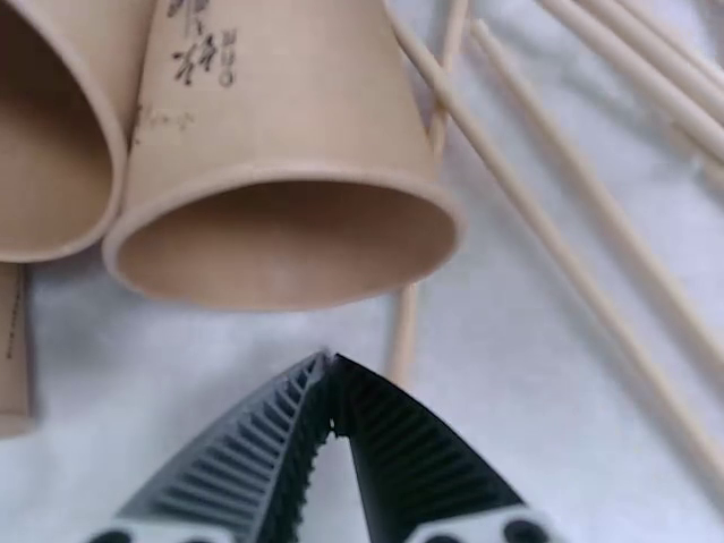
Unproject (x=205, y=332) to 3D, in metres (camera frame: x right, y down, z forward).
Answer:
(-0.047, 0.018, 0.154)

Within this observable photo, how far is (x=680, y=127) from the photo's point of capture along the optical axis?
0.438ft

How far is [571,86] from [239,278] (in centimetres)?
10.8

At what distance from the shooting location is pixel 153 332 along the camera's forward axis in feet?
0.518

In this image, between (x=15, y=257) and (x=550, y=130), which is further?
(x=550, y=130)

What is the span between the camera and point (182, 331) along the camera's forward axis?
0.156 m

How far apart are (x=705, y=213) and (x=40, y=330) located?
19.8 cm

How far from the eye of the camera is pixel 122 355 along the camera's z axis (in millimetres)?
159

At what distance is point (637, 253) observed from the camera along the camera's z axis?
0.134 m

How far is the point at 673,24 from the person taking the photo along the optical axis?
14.2cm

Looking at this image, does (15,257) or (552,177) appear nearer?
(15,257)

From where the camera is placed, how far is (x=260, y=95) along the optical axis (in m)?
0.085

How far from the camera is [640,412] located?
5.05 inches

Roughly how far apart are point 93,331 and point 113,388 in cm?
1.9

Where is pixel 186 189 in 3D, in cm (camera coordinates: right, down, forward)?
(-2.7, -1.3, 8.0)

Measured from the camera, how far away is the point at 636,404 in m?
0.129

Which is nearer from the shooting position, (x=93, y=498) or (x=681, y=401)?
(x=681, y=401)

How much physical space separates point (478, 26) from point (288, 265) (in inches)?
3.57

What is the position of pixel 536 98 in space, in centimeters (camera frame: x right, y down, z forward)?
(4.9, -4.9, 14.5)

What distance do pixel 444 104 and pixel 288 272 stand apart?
67mm
